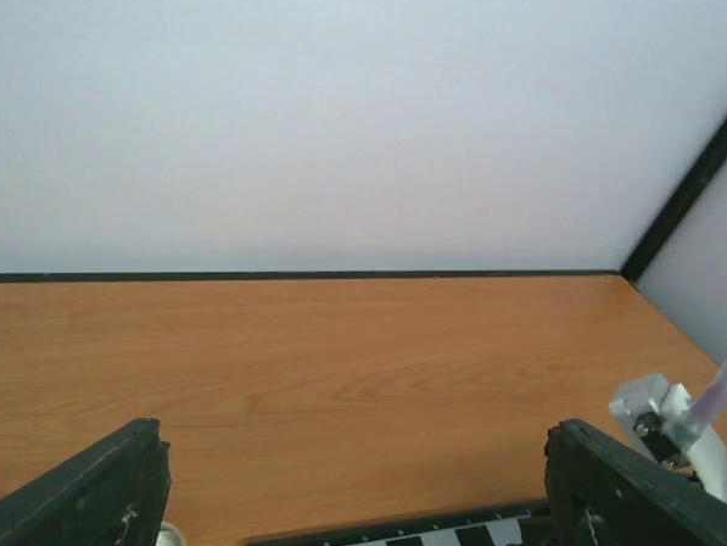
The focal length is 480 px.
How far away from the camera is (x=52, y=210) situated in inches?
21.38

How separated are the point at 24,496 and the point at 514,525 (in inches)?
17.44

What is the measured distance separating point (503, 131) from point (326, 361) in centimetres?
39.0

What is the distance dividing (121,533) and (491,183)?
2.259ft

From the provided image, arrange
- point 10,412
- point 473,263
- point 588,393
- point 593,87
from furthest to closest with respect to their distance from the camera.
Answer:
point 473,263 → point 593,87 → point 588,393 → point 10,412

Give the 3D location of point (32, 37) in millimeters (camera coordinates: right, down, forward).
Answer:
(-310, -221, 436)

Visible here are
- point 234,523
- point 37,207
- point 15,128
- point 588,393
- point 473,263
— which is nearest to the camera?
point 234,523

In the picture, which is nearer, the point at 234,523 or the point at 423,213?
the point at 234,523

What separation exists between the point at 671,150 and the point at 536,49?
1.112 ft

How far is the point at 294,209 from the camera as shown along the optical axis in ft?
2.09

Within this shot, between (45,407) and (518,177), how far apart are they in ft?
2.13

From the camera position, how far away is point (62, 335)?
0.49m

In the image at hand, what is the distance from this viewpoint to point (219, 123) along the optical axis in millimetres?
536

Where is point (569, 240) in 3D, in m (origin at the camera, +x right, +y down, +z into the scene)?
(0.358, -0.056, 0.834)

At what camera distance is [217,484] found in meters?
0.40

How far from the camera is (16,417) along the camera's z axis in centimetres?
40.9

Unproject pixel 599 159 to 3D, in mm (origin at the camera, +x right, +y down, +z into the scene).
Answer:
(361, -174, 734)

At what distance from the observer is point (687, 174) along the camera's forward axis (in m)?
0.81

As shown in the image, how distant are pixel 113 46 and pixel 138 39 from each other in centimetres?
2.5

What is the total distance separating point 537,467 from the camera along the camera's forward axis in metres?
0.49

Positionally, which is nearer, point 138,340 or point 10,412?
point 10,412

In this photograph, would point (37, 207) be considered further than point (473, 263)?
No

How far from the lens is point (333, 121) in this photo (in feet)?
1.88
